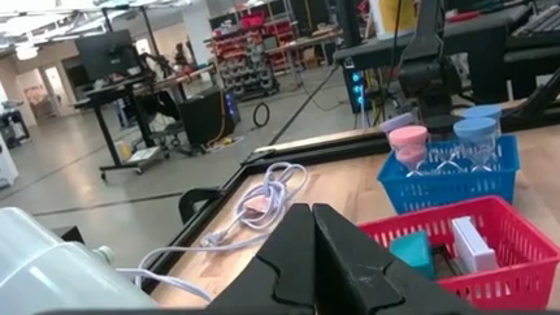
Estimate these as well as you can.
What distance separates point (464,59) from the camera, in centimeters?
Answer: 97.1 centimeters
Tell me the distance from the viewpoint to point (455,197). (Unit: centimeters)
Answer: 46.6 centimeters
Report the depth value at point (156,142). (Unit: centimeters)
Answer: 472.2 centimeters
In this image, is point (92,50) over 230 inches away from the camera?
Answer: no
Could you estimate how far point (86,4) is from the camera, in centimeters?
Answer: 476.3 centimeters
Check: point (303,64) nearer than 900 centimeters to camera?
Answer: yes
